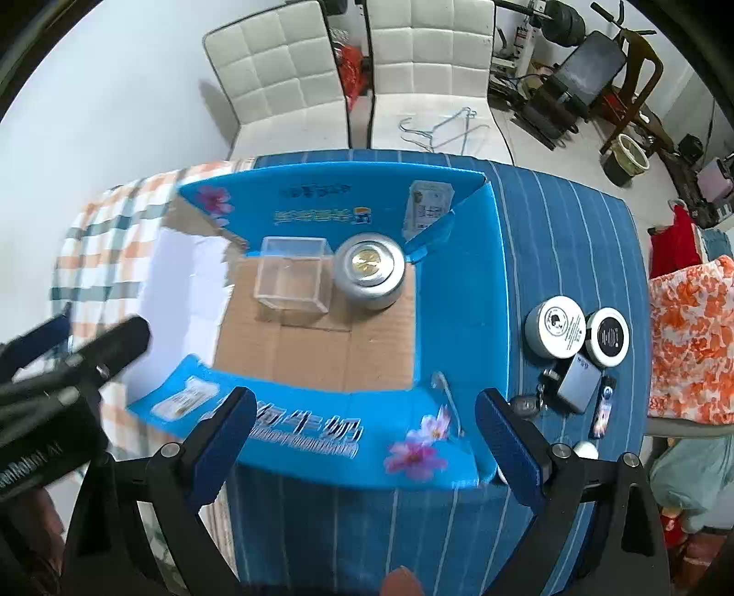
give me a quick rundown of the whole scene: An open carton sits on a cloth-covered table, holding a clear plastic container and a round metal tin. More small round containers and odds and ends are on the table to the right. White padded chairs are behind the table, with exercise gear and fabric items further back and to the side.
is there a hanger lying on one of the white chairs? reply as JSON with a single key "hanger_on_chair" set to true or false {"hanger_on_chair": true}
Checking: how far is pixel (241,531) from my camera right now, in millimetres? Format: JSON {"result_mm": 271}
Is the open blue cardboard box near (458,293) or is pixel (323,327) the farther one from the camera? Format: JSON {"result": "pixel (323,327)"}
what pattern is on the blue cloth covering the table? thin light stripes
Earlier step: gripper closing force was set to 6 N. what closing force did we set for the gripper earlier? The gripper closing force was set to 6 N.
